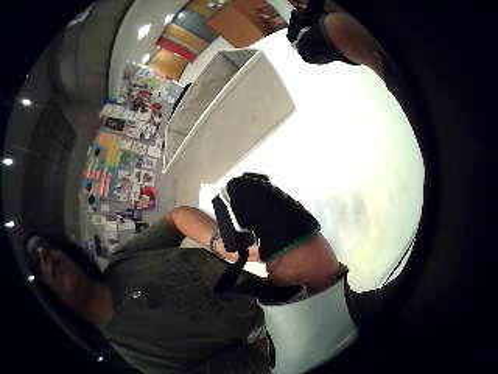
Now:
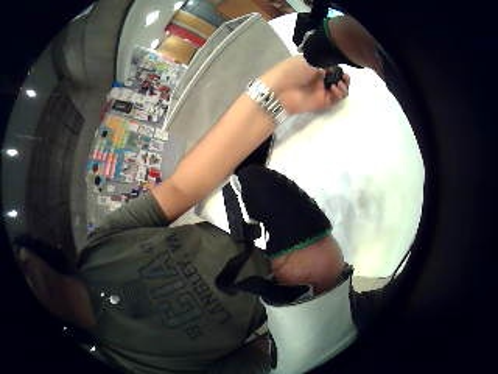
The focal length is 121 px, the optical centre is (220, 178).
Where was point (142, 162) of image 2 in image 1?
[136, 181]
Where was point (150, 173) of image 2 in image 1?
[144, 192]
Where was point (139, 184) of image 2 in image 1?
[133, 203]
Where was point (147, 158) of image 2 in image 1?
[140, 176]
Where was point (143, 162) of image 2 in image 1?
[137, 181]
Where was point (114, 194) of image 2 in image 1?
[109, 213]
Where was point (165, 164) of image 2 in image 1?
[160, 185]
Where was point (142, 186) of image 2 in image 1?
[136, 204]
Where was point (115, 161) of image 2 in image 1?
[109, 180]
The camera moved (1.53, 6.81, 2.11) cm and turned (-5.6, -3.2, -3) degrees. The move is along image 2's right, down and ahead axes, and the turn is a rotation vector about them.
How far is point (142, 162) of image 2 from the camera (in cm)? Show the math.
Same point in image 1: (136, 181)
Lens distortion: too large to triangulate
Depth ≈ 188.5 cm
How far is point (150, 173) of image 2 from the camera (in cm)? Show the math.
Same point in image 1: (144, 192)
Lens distortion: too large to triangulate
Depth ≈ 196.9 cm
